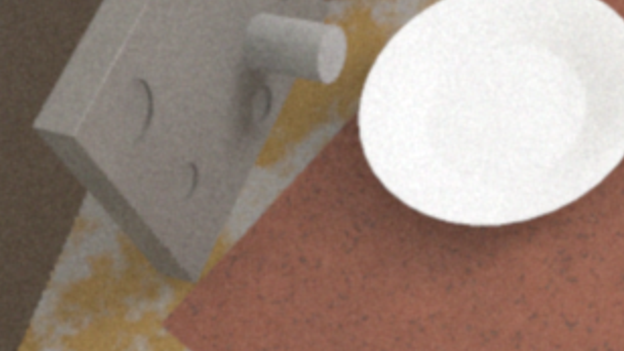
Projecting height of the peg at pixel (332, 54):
5 cm
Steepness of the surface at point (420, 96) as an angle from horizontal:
24 deg
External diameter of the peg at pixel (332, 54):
4 cm
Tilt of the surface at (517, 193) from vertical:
64 deg
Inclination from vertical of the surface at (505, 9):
62 deg
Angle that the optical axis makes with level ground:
54 deg
